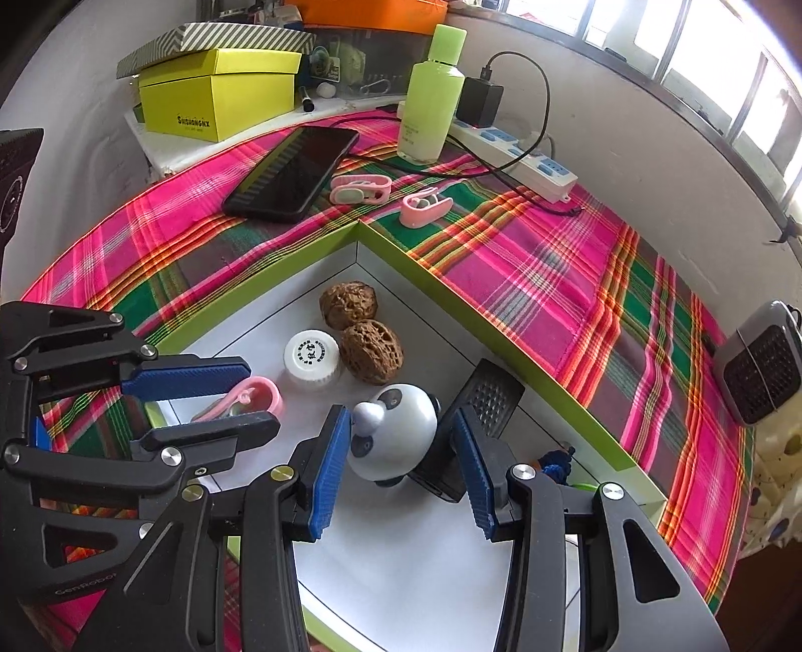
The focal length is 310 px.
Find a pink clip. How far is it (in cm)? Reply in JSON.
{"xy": [421, 207], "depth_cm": 22.6}
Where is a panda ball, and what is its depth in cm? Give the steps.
Position in the image: (394, 426)
Endpoints: (388, 480), (397, 384)
Size in the image = √((397 - 388)² + (480 - 384)²) = 96 px
Physical size ≈ 4.0 cm
Depth = focal length · physical size / size in the image = 310 · 4.0 / 96 = 12.9 cm
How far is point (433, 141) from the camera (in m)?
0.259
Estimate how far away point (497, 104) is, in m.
0.298
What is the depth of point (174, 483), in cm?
6.7
